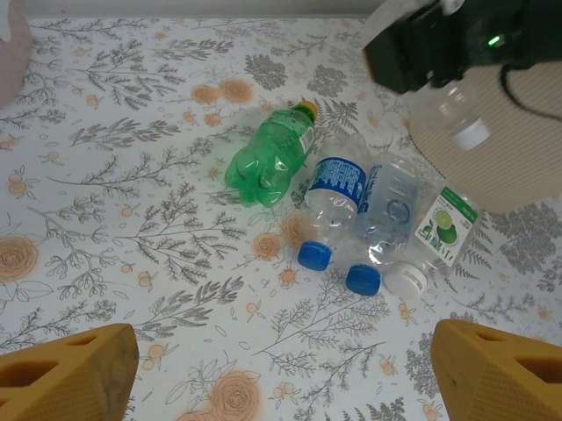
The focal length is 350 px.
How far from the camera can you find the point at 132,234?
1.052 feet

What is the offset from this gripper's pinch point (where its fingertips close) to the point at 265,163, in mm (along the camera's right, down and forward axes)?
(-13, -78, 224)

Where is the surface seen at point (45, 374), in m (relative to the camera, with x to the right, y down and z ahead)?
(-0.048, 0.034, 0.070)

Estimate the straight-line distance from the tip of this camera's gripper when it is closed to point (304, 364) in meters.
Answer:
0.251

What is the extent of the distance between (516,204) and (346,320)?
27.3 centimetres

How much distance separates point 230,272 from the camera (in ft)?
1.095

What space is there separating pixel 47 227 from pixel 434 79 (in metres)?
0.355

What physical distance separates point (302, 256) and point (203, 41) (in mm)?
312

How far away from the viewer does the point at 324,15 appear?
0.582 meters

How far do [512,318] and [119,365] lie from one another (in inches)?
18.54

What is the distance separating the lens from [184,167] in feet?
1.200

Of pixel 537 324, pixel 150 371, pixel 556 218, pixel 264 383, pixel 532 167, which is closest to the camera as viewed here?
pixel 150 371

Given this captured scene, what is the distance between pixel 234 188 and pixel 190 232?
0.061 metres

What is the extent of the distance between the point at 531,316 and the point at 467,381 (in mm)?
453

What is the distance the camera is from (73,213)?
0.313 metres

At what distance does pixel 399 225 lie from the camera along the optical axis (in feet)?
1.155

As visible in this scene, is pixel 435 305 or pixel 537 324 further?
pixel 537 324

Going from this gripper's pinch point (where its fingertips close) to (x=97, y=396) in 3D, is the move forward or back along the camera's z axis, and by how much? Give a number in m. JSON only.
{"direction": "back", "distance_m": 0.017}

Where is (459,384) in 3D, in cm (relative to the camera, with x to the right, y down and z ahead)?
(4.3, 4.1, 8.0)

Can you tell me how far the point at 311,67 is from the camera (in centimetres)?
49.0

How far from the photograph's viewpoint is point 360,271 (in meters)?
0.334

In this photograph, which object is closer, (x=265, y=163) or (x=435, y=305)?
(x=265, y=163)

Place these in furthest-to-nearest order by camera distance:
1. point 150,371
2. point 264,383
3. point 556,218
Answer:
point 556,218
point 264,383
point 150,371

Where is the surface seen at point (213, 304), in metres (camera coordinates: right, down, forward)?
(-0.058, 0.087, 0.317)

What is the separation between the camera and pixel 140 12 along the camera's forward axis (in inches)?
18.17

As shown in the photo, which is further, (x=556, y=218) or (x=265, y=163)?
(x=556, y=218)

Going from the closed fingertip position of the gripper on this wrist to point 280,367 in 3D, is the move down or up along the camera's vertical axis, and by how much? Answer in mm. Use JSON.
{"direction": "down", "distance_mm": 108}
